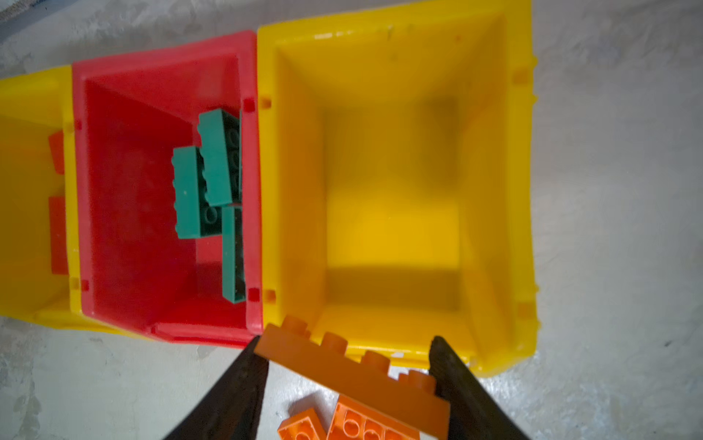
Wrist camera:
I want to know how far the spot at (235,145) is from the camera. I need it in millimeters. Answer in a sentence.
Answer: From where the picture was taken, the spot at (235,145) is about 188 millimetres away.
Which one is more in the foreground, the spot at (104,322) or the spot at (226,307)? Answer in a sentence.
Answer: Comparing the spot at (104,322) with the spot at (226,307), the nearer to the camera is the spot at (104,322).
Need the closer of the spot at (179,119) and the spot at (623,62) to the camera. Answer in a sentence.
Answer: Of the spot at (179,119) and the spot at (623,62), nearest the camera position is the spot at (623,62).
